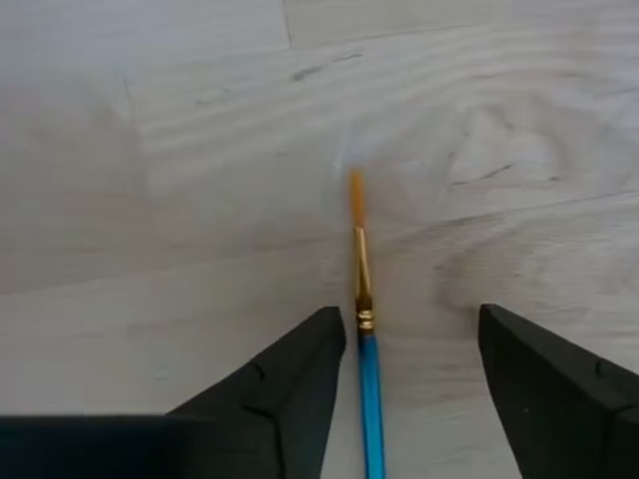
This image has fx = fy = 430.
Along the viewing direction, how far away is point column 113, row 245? 11.2 cm
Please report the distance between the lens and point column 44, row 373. 11.6 cm
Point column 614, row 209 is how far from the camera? 10.4 cm
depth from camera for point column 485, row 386 11.1 cm
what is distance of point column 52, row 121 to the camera 10.9 cm
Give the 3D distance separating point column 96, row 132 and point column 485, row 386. 11.7 cm
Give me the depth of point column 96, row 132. 10.9 cm
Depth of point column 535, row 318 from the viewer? 10.8 cm
